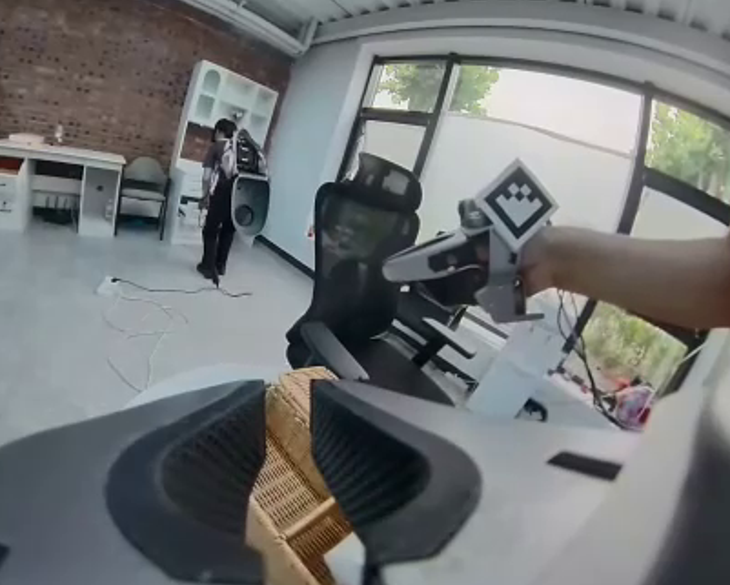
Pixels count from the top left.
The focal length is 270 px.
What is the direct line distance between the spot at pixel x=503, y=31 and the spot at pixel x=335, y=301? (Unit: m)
~2.45 meters
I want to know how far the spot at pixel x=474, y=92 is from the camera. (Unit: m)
2.14 meters from the camera.
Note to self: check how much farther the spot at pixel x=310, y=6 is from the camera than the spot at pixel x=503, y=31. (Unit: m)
by 0.39 meters
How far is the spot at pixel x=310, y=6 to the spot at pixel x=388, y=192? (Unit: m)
2.89 meters
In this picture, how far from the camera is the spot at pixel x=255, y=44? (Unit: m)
Around 2.26 meters.
